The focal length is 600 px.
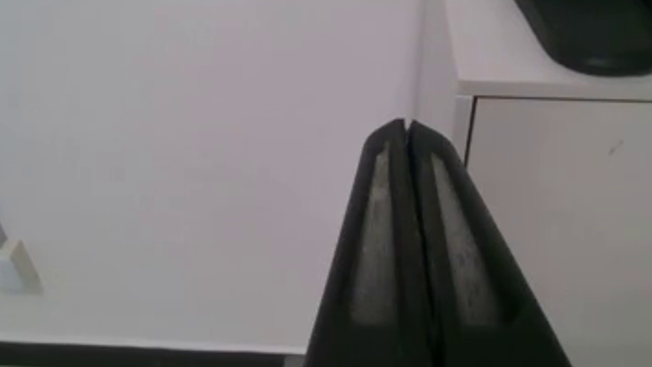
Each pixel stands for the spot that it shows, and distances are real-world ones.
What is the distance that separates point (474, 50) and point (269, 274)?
478 mm

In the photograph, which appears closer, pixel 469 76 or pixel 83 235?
pixel 469 76

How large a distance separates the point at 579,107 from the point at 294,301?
0.525m

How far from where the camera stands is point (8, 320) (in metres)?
0.785

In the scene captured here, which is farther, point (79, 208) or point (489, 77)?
point (79, 208)

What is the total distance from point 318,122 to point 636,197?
31.9cm

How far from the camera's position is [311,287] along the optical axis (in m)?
0.707

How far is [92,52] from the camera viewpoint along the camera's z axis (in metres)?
0.529

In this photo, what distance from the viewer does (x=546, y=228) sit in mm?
310

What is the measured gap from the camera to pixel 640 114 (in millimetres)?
262

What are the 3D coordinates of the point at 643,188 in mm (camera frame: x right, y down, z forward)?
(160, 2, 290)

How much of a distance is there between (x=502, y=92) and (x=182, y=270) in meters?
0.529

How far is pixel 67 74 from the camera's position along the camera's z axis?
544 millimetres

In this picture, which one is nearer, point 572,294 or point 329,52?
point 572,294

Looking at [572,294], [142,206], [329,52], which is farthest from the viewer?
[142,206]

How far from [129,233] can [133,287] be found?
91 millimetres

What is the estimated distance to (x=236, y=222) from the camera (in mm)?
648

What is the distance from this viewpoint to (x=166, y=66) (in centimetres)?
53.3

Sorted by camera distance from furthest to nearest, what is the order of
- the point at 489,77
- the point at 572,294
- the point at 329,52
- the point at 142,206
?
the point at 142,206 > the point at 329,52 > the point at 572,294 > the point at 489,77

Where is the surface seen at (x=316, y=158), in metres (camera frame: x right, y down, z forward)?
(-0.010, -0.025, 0.586)

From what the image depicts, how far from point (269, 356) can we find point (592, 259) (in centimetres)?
55.3

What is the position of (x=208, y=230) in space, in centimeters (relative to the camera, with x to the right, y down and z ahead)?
(-13.0, 5.1, 65.9)

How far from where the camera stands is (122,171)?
2.012 ft
